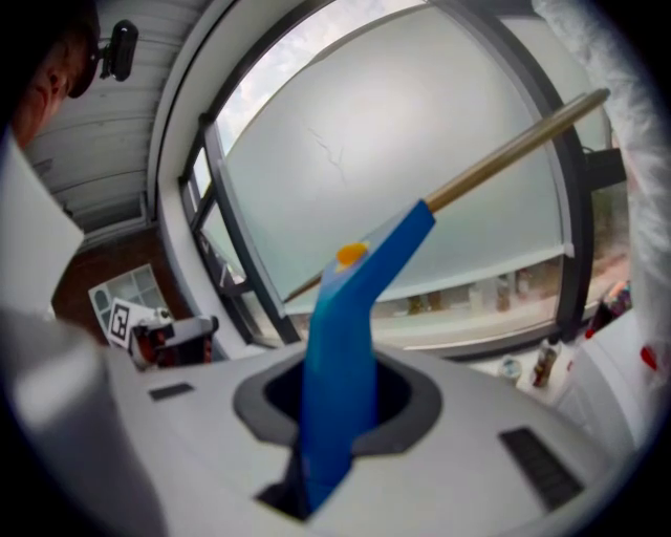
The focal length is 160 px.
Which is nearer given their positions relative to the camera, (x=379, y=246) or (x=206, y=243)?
(x=379, y=246)

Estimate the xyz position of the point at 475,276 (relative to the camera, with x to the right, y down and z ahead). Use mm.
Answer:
(535, 48, 492)

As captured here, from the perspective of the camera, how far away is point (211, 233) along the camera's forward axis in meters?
1.47

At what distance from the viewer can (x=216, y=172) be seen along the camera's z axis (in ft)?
2.92

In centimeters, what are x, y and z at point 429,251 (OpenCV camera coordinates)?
(35.7, -4.9, 55.5)

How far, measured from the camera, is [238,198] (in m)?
0.96

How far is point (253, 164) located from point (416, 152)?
0.89 metres

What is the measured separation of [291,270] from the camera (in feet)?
3.07

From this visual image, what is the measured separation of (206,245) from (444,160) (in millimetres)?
2121

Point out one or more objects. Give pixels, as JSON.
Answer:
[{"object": "blade bar", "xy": [503, 152]}, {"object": "glass", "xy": [398, 157]}, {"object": "blue handle", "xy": [340, 358]}]

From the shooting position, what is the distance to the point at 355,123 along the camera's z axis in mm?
495

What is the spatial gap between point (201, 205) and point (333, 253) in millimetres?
1318

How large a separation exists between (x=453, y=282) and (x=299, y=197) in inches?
30.93

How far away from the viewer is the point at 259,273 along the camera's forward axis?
104.6cm

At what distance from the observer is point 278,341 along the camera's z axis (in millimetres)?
1412

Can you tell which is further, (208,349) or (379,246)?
(208,349)

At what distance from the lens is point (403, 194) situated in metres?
0.53

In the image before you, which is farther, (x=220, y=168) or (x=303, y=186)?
(x=220, y=168)
